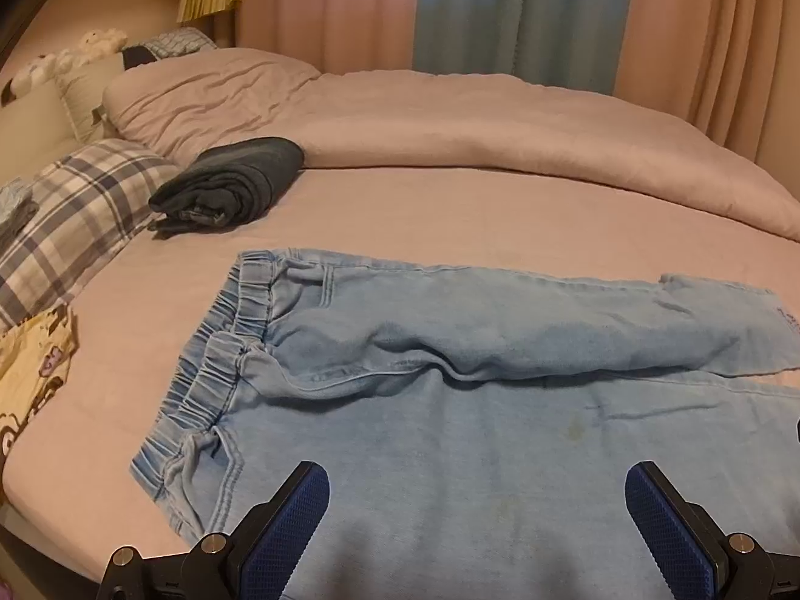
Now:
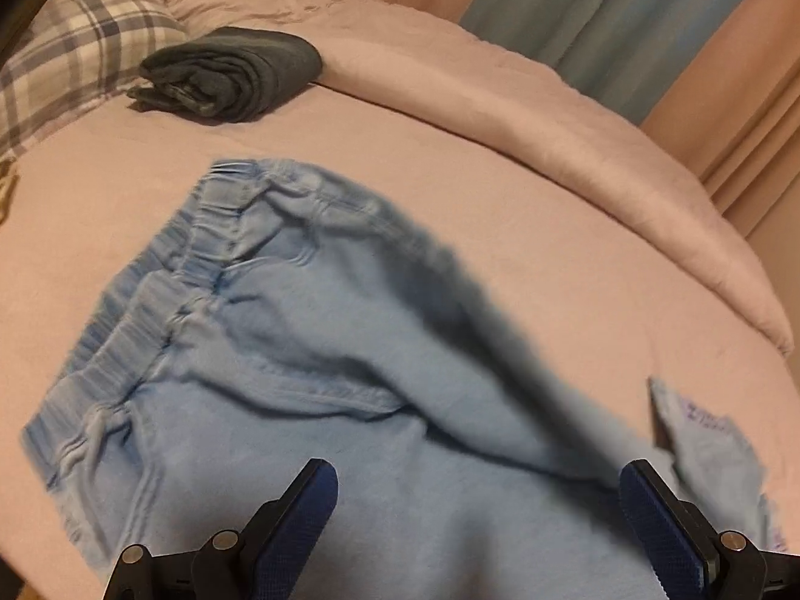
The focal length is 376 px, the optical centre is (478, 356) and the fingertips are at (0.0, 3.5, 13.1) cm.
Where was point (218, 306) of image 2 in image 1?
[269, 349]
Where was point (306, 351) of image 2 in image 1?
[346, 351]
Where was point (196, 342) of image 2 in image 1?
[258, 371]
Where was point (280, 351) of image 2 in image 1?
[325, 358]
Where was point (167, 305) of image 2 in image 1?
[230, 351]
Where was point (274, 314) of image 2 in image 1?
[314, 334]
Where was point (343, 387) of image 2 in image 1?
[383, 365]
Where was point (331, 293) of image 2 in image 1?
[354, 314]
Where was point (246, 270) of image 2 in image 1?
[283, 322]
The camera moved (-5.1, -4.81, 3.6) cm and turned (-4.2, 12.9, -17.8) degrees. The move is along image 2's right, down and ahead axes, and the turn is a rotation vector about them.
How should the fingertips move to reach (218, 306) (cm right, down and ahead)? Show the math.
In image 1: (269, 349)
Lens distortion: noticeable, but triangulation still works here
Without the rotation = (269, 349) rotated by (4.2, -12.9, 17.8) degrees = (158, 228)
Shift in y = 228 - 306 = -78 px
Pixels from centre = 228 - 356 = -128 px
Depth = (focal length * move down - pixels from centre * move ahead) / shift = (376 * (-4.81) - (-128) * 3.6) / (-78) = (-1808.56 - (-460.8)) / (-78) = -1347.76 / (-78) = 17.3 cm
Right of the camera ≈ -14.6 cm
Down from the camera ≈ -2.8 cm
Offset = (right, down, depth) - fingertips = (-14.6, -2.8, 17.3) - (0.0, 3.5, 13.1) = (-14.6, -6.3, 4.2) cm
Is that point where the fingertips would close? no
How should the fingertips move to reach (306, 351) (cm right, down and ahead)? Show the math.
In image 1: (346, 351)
Lens distortion: small
Without the rotation = (346, 351) rotated by (4.2, -12.9, 17.8) degrees = (254, 262)
Shift in y = 262 - 351 = -89 px
Pixels from centre = 262 - 356 = -94 px
Depth = (focal length * move down - pixels from centre * move ahead) / shift = (376 * (-4.81) - (-94) * 3.6) / (-89) = (-1808.56 - (-338.4)) / (-89) = -1470.16 / (-89) = 16.5 cm
Right of the camera ≈ -8.1 cm
Down from the camera ≈ -0.2 cm
Offset = (right, down, depth) - fingertips = (-8.1, -0.2, 16.5) - (0.0, 3.5, 13.1) = (-8.1, -3.7, 3.4) cm
Is that point where the fingertips would close? no
